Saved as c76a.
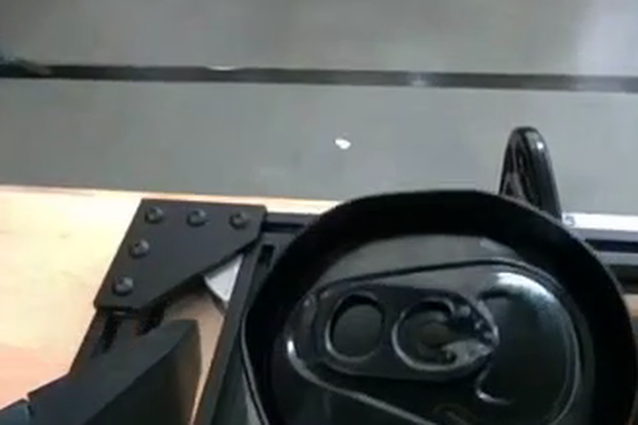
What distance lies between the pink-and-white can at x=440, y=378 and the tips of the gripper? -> 2.9 cm
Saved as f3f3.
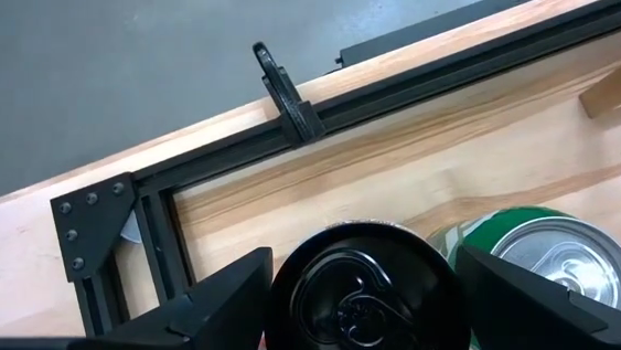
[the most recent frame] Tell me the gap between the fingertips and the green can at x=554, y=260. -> 6.3 cm
